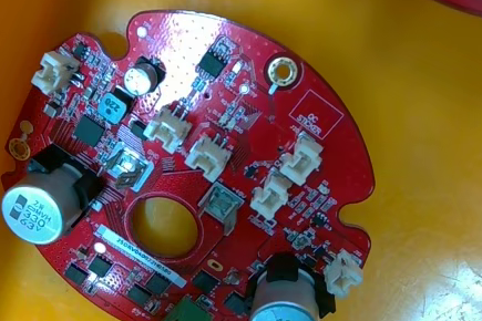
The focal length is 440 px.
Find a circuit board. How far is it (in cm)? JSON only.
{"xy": [243, 102], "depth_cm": 9.6}
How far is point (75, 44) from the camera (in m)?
0.098
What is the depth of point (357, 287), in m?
0.123
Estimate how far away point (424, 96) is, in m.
0.105
